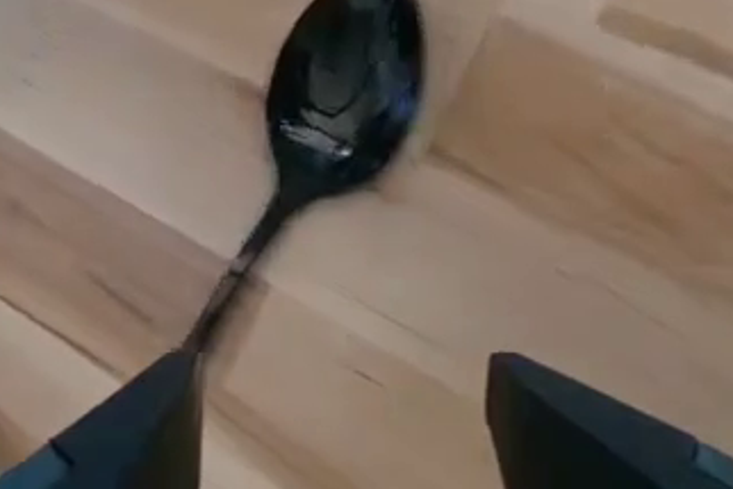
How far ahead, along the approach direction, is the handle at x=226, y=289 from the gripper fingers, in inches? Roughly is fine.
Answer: 3 in
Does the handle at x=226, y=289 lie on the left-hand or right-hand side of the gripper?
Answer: left
